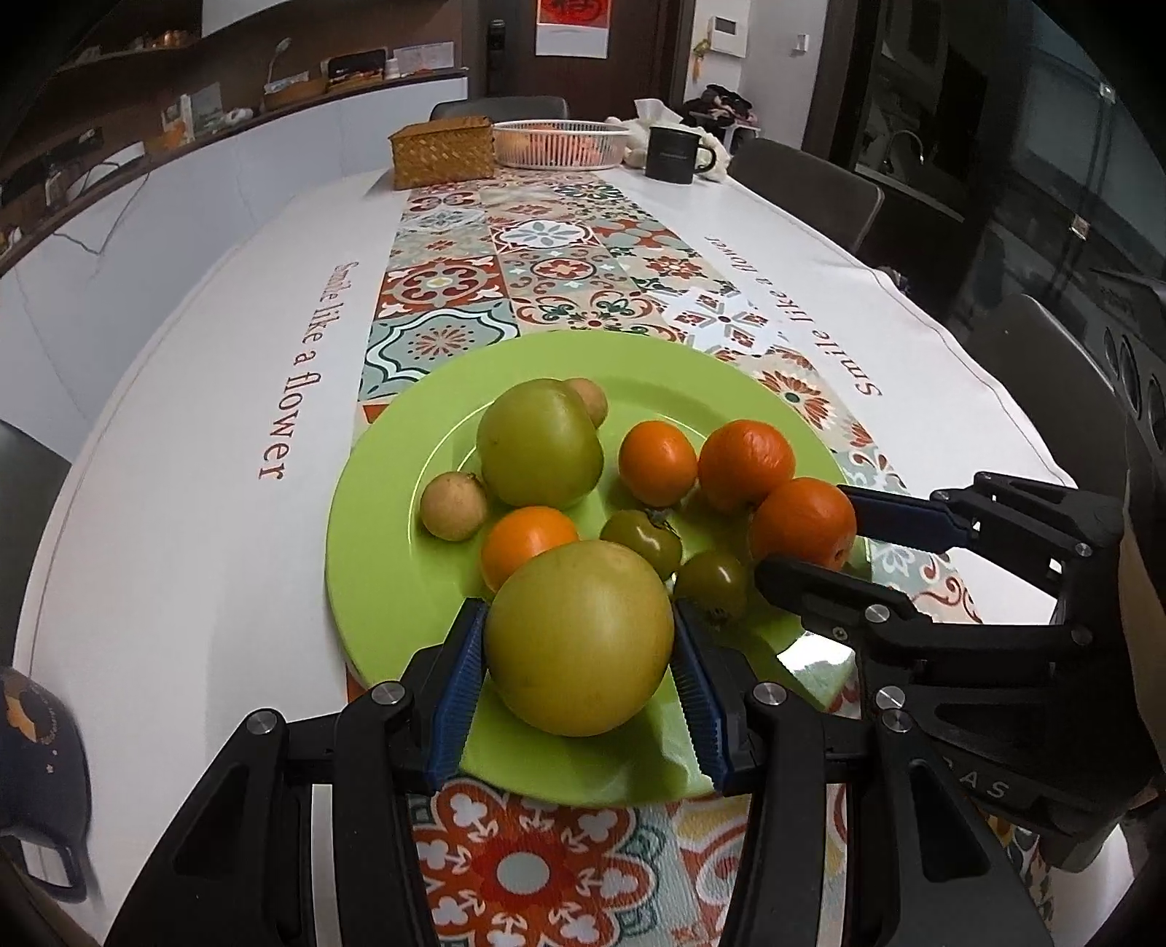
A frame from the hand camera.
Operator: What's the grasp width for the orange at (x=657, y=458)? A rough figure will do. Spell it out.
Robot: Thirty-two millimetres
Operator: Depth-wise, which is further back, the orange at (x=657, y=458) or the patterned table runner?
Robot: The patterned table runner
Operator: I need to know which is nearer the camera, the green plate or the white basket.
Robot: The green plate
